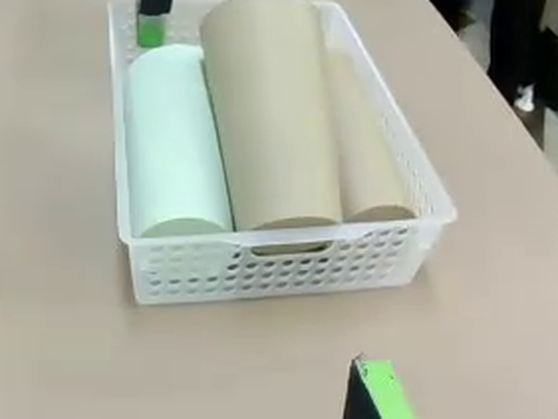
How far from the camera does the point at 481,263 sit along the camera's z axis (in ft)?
1.705

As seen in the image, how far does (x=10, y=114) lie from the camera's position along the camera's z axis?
0.584m

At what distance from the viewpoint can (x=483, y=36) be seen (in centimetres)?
255.5

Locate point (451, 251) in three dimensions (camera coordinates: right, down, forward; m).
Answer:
(0.129, 0.032, 0.526)

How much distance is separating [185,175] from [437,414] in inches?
8.43

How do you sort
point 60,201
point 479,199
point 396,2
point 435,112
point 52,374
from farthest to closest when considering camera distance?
point 396,2, point 435,112, point 479,199, point 60,201, point 52,374

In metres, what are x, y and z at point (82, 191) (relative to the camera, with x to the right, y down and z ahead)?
(-0.147, -0.013, 0.527)

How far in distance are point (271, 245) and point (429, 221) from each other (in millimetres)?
103

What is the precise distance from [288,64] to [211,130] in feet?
0.229

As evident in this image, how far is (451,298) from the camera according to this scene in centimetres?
49.3

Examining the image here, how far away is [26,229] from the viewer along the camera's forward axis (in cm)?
49.1

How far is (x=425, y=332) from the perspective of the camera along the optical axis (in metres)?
0.468

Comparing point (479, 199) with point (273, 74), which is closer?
point (273, 74)

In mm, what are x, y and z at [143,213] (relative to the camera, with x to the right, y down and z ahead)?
(-80, 3, 425)

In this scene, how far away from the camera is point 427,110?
2.147ft

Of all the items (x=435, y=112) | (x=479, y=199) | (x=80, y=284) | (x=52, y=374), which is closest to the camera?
(x=52, y=374)

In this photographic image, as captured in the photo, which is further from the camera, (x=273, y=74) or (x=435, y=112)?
(x=435, y=112)

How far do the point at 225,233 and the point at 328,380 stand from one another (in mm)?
110

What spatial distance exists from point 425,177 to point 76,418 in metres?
0.268

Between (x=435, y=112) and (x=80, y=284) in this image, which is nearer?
(x=80, y=284)

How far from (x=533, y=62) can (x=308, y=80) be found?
1842 mm

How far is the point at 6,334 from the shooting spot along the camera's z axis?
0.424 meters

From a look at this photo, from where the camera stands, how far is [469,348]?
46.2cm
